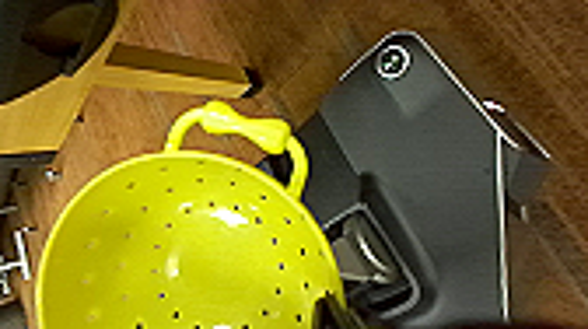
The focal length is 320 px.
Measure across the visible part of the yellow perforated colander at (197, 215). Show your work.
True span ≈ 10.1 cm
Edge pixels: (61, 215), (309, 215)
Span in pixels = 309 - 61 = 248 px
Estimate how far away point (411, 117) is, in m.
0.522
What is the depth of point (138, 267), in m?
0.146
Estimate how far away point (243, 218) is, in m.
0.149
